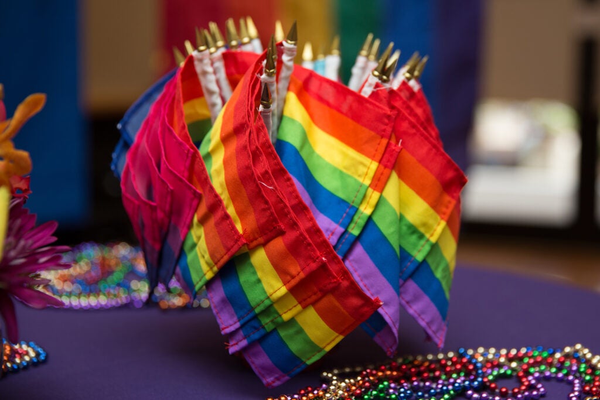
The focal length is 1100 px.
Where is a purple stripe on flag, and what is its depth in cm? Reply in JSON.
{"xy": [365, 277], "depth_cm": 75.2}
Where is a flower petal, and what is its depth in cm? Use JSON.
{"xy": [34, 297], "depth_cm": 66.0}
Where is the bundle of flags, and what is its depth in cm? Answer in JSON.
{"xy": [292, 195], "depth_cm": 73.7}
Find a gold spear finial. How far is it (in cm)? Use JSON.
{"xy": [382, 61], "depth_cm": 77.9}
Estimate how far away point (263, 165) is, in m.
0.739
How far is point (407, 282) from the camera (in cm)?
78.2
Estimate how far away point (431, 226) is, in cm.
78.6
